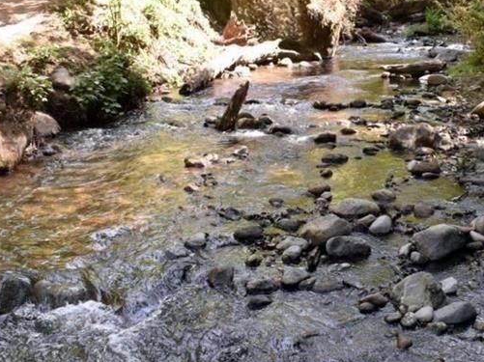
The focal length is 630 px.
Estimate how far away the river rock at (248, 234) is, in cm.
636.7
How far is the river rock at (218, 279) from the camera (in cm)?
555.9
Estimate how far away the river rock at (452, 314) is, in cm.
482.0
